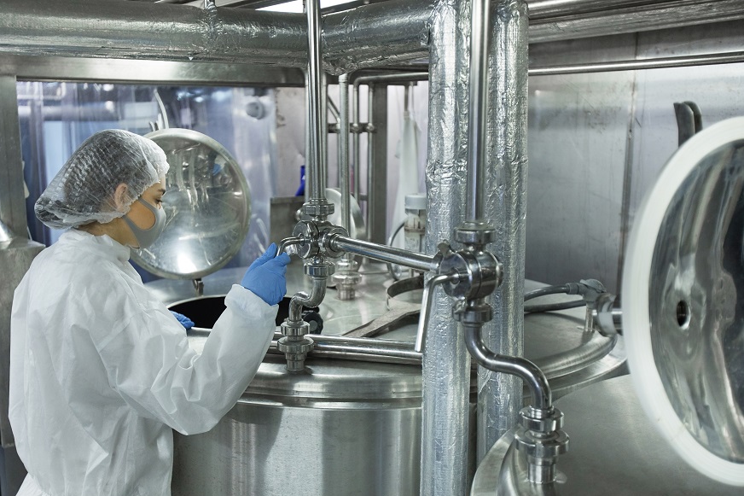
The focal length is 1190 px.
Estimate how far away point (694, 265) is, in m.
2.439
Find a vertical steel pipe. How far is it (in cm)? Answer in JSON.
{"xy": [343, 148], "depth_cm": 401.4}
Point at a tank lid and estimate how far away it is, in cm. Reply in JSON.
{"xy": [197, 207], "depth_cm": 423.3}
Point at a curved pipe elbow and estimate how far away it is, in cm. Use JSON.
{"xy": [510, 367], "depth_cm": 269.3}
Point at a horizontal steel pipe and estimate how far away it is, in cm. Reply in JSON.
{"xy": [383, 253], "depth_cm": 298.0}
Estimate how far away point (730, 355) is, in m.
2.522
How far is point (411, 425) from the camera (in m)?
3.179
